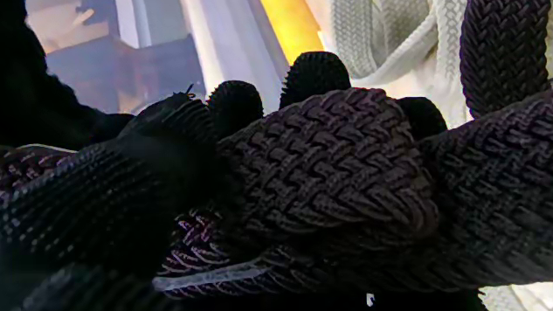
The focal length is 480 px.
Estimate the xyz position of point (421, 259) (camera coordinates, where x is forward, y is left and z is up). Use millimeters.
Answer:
(99, -27, -19)

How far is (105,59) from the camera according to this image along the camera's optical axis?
63.9 centimetres

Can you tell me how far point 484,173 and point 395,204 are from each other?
1.8 cm

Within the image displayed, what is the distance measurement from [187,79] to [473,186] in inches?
21.76

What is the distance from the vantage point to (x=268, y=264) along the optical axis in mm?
102

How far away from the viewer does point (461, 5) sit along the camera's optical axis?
25.7 cm

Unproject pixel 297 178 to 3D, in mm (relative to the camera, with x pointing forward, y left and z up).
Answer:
(96, -4, -4)

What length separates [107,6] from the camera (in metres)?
0.701

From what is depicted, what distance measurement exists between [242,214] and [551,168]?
0.054 meters

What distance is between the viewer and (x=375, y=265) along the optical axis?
101 mm

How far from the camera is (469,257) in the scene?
9.7 cm

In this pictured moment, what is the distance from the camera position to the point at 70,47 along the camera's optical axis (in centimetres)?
65.5

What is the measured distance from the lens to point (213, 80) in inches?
24.10

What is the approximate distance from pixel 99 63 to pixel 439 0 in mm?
505

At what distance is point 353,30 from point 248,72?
26.1 centimetres

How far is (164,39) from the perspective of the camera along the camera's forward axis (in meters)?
0.655

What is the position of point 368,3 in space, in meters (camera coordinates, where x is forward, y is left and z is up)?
(0.376, -0.069, 0.118)

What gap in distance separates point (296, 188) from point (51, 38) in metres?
0.690
